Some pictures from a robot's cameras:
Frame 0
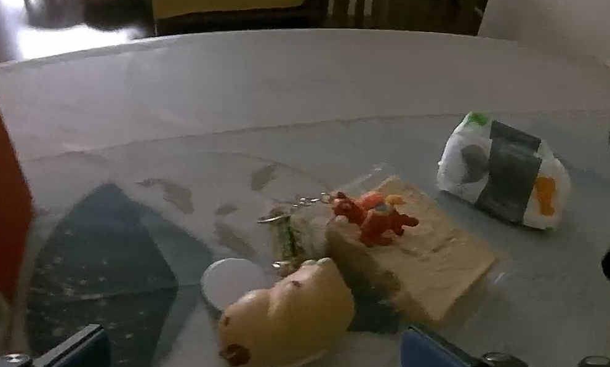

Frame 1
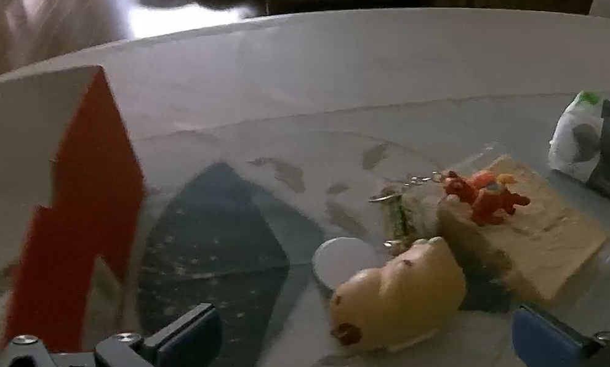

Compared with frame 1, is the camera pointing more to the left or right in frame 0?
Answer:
Right.
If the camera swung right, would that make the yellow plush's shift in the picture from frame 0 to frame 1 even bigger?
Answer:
No.
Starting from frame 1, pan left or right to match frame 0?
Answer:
Right.
